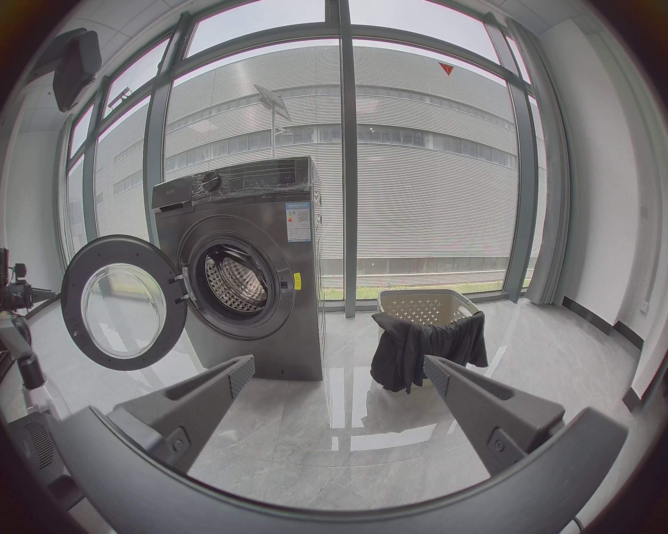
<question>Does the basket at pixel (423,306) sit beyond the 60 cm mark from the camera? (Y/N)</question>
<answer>Y</answer>
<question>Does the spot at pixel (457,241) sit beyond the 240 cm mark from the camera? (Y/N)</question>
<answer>N</answer>
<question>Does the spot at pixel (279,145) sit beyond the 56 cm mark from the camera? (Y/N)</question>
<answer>Y</answer>
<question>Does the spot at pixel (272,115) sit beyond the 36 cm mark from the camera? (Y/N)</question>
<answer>Y</answer>
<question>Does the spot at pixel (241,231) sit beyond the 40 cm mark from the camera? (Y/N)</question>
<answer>Y</answer>
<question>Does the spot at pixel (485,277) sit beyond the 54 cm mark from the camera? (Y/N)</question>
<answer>Y</answer>
